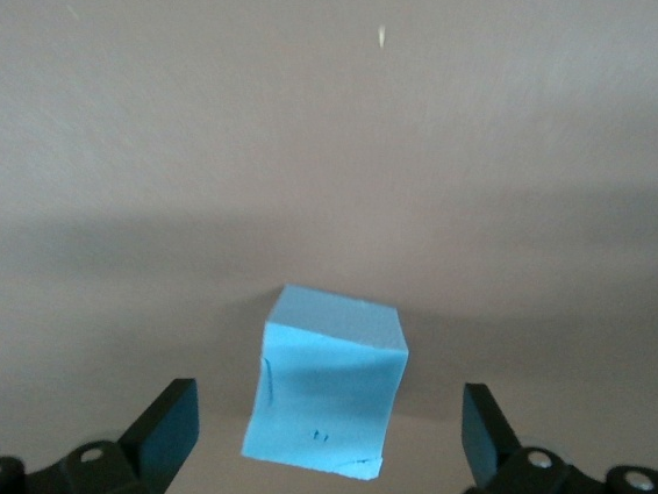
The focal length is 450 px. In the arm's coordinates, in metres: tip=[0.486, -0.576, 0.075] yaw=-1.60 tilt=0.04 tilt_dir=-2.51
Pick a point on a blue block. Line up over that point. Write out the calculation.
Blue block: at (329, 386)
Going straight down, the gripper lands at: (332, 393)
Offset right in the image ≈ -0.001 m
Offset up in the image ≈ 0.003 m
Image right, in the arm's axes = (cos(yaw), sin(yaw)) = (cos(-1.60), sin(-1.60)) = (-0.029, -1.000)
Image up, in the arm's axes = (-sin(yaw), cos(yaw)) = (1.000, -0.029)
Move = offset right × image right + offset up × image up = -0.001 × (-0.029, -1.000) + 0.003 × (1.000, -0.029) = (0.003, 0.001) m
New position = tip + move = (0.486, -0.576) + (0.003, 0.001) = (0.489, -0.575) m
Length of the move = √(0.003² + 0.001²) = 0.003 m
Lined up before the move (within 0.02 m)? 0.003 < 0.02, so yes
